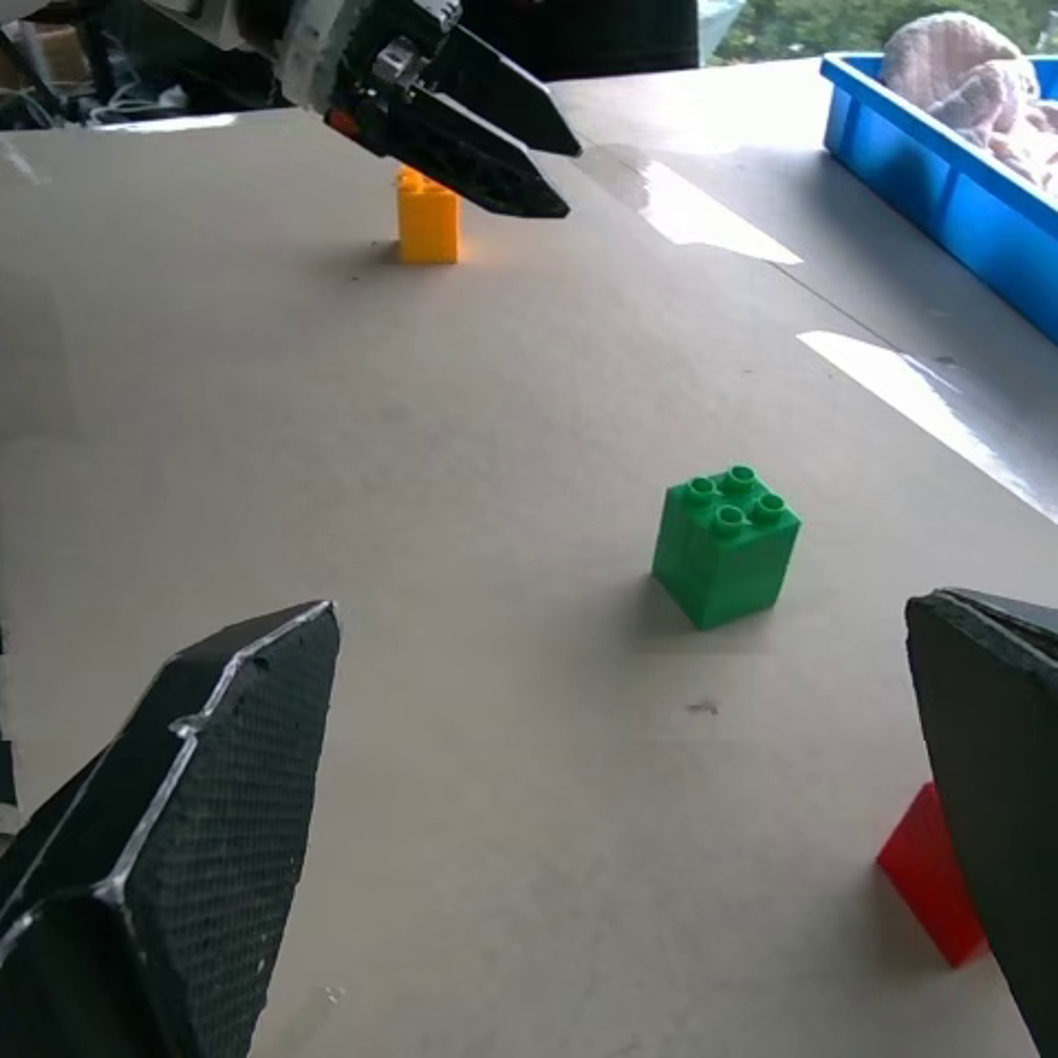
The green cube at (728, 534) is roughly 0.051 m across.
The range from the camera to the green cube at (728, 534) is 0.254 m.
